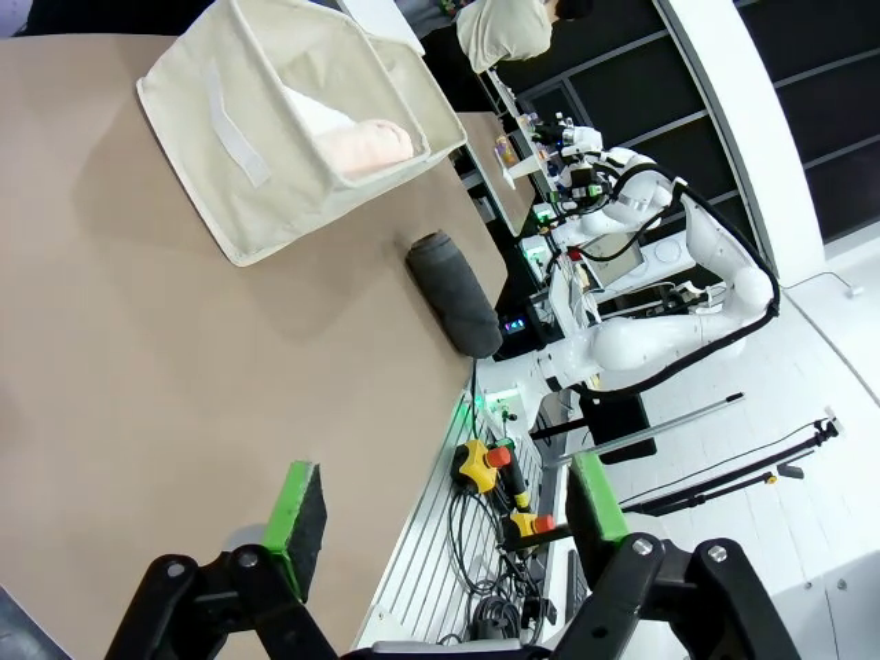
Keeping the camera still, which direction would the basket located at 281,123 have to move to be centred left-to-right in the image? Answer left or right. Right.
in the image, relative to the grey towel located at 458,293, is the basket located at 281,123 left or right? Left.
Is the grey towel located at 458,293 thinner than 20 cm in width? (yes/no) Yes.
Relative to the camera, is the grey towel located at 458,293 closer or farther than the basket located at 281,123? Farther.
